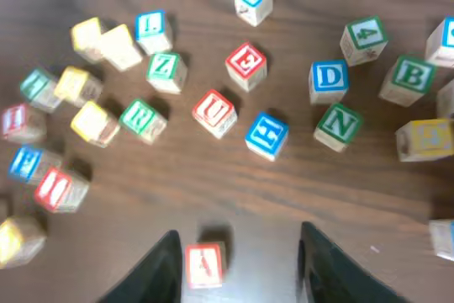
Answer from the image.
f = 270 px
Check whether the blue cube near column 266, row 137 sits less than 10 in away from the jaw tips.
Yes
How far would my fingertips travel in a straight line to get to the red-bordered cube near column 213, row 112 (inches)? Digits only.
7.0
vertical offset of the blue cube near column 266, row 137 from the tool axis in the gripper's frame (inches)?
0.8 down
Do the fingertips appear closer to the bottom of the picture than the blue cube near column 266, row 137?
Yes
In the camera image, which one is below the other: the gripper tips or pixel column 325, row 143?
The gripper tips
